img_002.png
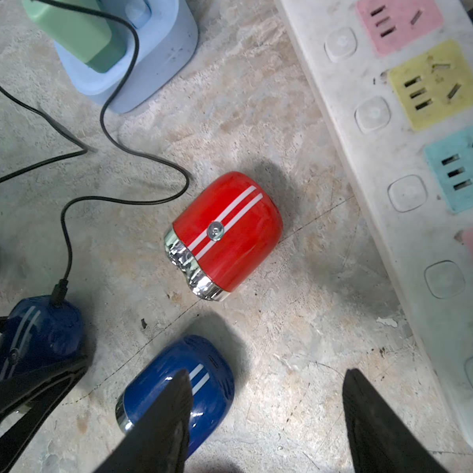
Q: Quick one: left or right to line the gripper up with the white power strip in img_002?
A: right
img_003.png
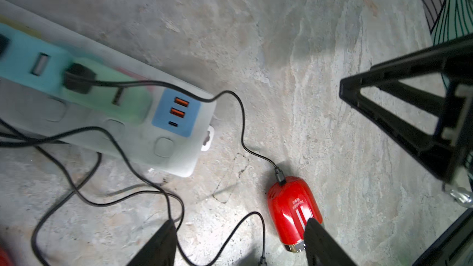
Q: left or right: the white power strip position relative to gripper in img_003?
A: left
